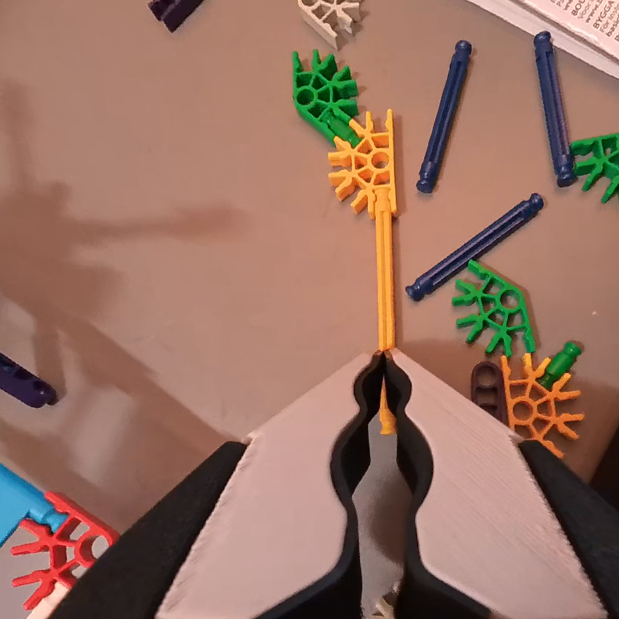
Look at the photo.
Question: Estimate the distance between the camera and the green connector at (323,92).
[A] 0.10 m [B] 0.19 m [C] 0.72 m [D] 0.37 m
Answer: [B] 0.19 m

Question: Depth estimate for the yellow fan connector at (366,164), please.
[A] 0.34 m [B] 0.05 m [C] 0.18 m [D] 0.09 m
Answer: [C] 0.18 m

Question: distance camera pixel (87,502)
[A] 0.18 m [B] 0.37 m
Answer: [A] 0.18 m

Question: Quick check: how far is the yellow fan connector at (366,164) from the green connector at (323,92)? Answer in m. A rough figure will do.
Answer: 0.03 m

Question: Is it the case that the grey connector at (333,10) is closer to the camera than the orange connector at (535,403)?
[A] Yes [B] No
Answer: [B] No

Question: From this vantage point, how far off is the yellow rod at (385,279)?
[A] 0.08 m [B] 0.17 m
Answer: [B] 0.17 m

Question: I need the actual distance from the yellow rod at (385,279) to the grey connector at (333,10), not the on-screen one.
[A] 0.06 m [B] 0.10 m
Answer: [B] 0.10 m

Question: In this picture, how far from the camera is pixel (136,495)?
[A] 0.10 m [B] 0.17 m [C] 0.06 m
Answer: [B] 0.17 m

